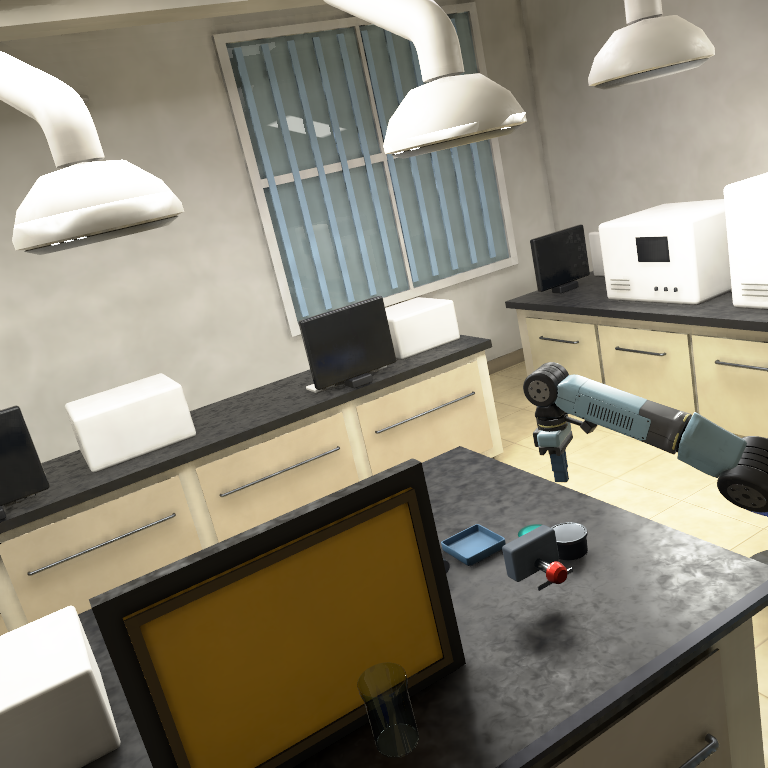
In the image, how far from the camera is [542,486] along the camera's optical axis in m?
2.41

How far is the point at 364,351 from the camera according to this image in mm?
4095

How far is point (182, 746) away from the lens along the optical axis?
4.386ft

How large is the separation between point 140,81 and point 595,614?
174.80 inches

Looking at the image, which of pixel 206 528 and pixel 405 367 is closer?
pixel 206 528

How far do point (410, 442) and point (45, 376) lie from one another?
242.6 centimetres

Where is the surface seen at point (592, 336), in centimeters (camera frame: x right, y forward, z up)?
(136.1, 474.5, 31.0)

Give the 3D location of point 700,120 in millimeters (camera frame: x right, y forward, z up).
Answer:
(2172, 4987, 1808)

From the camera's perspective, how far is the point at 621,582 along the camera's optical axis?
1.83 m

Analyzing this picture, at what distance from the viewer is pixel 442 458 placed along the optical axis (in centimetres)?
281.8

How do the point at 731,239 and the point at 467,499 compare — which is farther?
the point at 731,239

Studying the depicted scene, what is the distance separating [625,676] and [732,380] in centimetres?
283.3

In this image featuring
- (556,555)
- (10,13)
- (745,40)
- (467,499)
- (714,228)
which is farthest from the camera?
(745,40)

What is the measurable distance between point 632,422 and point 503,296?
504.3 cm

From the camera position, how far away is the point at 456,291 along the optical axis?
616.1cm

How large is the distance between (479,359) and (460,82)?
87.07 inches

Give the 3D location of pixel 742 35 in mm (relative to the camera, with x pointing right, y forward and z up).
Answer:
(2245, 4552, 2183)

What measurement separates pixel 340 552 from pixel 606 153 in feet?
17.04

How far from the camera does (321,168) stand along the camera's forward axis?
5366mm

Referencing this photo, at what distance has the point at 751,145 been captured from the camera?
4.73 m

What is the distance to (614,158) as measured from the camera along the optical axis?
18.800 feet

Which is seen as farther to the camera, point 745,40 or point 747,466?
point 745,40

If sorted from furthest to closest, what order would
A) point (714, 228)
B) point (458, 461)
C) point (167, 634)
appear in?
point (714, 228) → point (458, 461) → point (167, 634)
